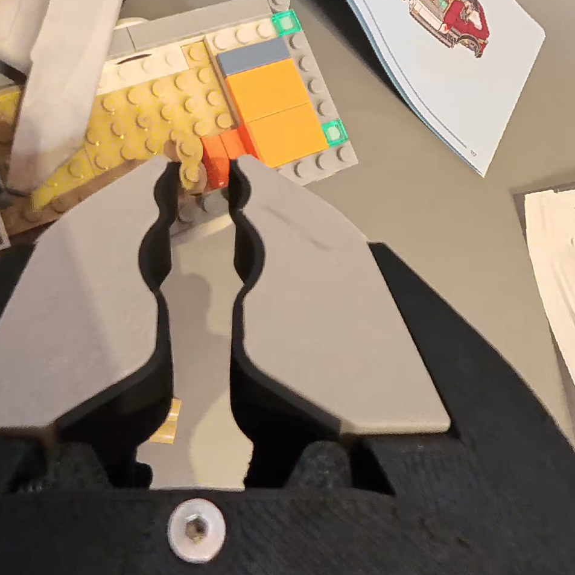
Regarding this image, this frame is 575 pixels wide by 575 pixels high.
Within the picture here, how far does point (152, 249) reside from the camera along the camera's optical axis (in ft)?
0.314

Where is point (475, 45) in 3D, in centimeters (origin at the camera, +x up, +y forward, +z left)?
(14.9, 29.3, -11.1)

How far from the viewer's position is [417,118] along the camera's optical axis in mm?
274

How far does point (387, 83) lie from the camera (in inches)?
10.40

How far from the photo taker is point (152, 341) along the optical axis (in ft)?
0.247

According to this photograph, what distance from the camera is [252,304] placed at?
8.4cm

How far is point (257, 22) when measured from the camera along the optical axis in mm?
145

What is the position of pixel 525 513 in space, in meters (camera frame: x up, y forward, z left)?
(-0.024, 0.066, -0.025)

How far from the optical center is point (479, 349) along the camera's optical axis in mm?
83

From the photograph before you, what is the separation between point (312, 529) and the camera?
0.057 metres

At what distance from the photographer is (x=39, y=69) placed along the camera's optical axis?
0.333 ft
